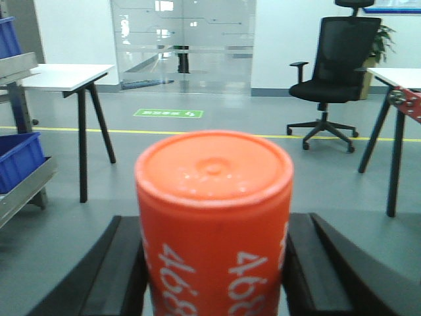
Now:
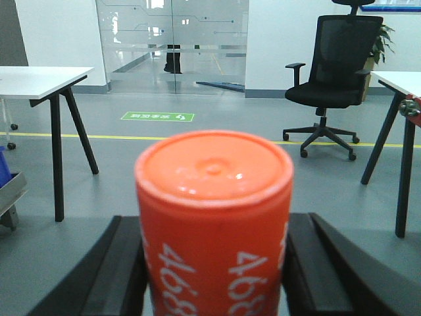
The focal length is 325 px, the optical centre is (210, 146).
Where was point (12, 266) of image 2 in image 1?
[44, 238]
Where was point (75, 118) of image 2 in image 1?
[98, 111]
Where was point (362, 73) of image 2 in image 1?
[361, 70]
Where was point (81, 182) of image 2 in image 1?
[101, 170]
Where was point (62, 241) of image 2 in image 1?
[86, 218]
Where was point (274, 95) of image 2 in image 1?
[279, 93]
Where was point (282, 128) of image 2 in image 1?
[286, 123]
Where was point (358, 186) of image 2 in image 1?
[355, 175]
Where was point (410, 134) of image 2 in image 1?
[400, 124]
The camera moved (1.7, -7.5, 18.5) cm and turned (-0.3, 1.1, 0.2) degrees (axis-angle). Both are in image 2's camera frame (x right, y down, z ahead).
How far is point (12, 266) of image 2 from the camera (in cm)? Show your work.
Match in image 1: (44, 238)
Lens distortion: small
Corrected for the turn = (44, 238) rotated by (0.3, -1.1, -0.2) degrees = (37, 238)
Shift in y = 238 - 266 = -28 px
Pixels from centre = 238 - 146 = 92 px
Depth = (focal length · move down - pixels from centre · move ahead) / shift = (325 · (-7.5) - 92 · 18.5) / (-28) = (-2437.5 - 1702) / (-28) = -4139.5 / (-28) = 147.8 cm
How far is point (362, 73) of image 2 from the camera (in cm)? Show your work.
Match in image 1: (361, 70)
Lens distortion: small
Corrected for the turn = (361, 70) rotated by (0.3, -1.1, -0.2) degrees = (353, 68)
Shift in x = 353 - 362 = -9 px, too small to triangulate
Estimated depth ≈ 227.2 cm
